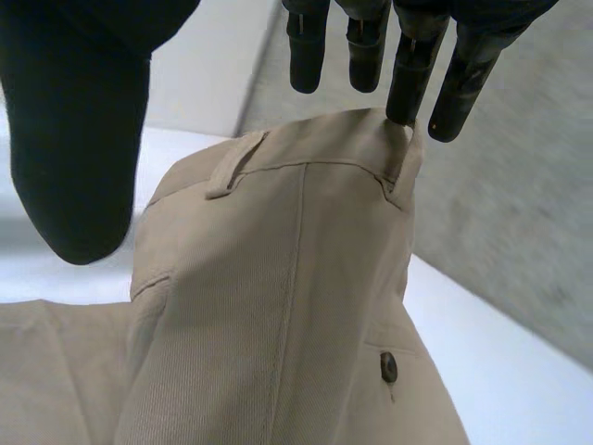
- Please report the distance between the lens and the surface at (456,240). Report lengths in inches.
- 24.8 inches
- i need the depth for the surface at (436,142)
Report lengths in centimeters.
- 64.3 centimeters
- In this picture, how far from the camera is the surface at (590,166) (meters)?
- 0.506 meters
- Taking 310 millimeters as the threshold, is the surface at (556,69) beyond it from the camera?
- yes
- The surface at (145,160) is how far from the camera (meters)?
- 0.583 meters
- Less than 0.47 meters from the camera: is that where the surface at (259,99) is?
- no
